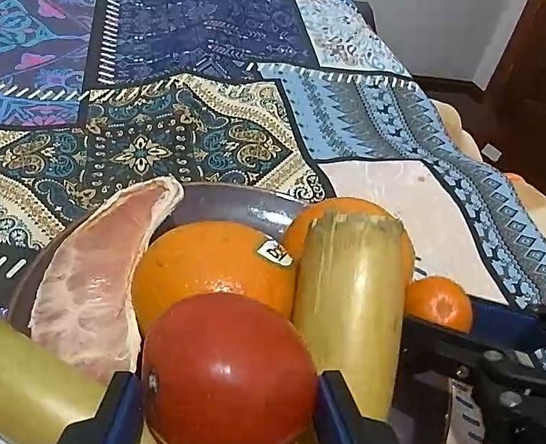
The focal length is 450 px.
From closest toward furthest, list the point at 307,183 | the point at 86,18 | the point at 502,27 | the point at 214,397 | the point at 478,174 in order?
the point at 214,397 → the point at 307,183 → the point at 478,174 → the point at 86,18 → the point at 502,27

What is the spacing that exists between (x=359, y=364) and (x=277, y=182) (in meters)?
0.171

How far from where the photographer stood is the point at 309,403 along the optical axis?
0.360 feet

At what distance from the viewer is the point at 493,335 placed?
17.6 centimetres

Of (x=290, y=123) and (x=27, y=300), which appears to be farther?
(x=290, y=123)

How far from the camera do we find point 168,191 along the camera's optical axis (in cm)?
19.7

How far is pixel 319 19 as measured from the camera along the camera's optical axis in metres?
0.460

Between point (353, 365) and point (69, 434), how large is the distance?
85 millimetres

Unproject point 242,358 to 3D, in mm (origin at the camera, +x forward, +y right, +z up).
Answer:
(105, -7, -33)

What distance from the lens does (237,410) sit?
10.0cm

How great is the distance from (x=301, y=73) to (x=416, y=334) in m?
0.299

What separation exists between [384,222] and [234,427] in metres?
0.085

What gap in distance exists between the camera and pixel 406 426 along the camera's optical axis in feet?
0.555

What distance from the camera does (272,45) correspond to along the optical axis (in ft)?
1.361

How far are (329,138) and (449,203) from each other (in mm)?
108

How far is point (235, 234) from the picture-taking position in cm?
16.6

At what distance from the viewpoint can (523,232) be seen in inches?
12.17

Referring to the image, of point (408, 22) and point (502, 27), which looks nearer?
point (408, 22)

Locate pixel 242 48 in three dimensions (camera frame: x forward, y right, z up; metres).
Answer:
(0.396, -0.025, 0.163)

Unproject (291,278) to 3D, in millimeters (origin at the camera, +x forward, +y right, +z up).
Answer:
(162, 7, -20)

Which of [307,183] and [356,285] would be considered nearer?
[356,285]

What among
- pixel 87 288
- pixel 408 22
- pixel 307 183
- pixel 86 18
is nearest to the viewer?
pixel 87 288

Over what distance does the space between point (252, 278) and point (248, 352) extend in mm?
49
